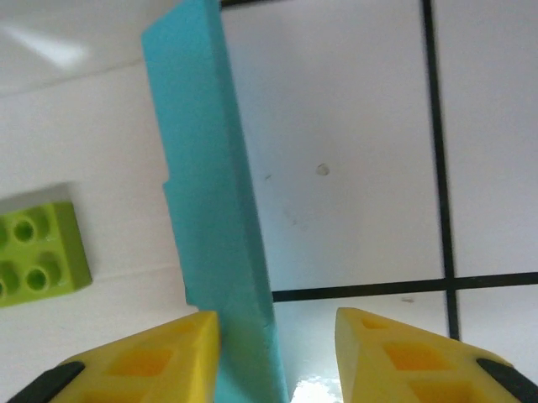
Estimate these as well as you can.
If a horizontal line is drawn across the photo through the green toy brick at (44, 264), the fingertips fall below it.
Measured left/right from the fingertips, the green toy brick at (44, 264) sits 78 millimetres left.
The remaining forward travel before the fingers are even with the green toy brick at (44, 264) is 22 millimetres.
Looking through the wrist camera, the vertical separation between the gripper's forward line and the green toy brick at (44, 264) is 5 millimetres up.
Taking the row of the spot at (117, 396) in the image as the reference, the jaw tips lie above it.
